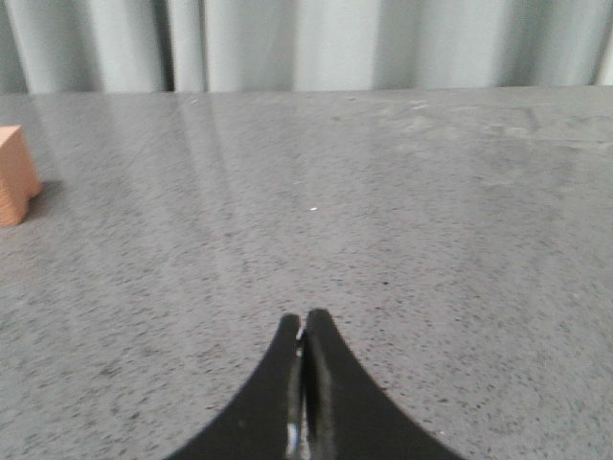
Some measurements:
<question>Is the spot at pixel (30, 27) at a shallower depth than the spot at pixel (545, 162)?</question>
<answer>no</answer>
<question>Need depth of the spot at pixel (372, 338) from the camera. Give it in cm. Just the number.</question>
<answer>26.6</answer>
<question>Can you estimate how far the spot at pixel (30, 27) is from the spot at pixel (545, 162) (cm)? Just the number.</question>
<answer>65.7</answer>
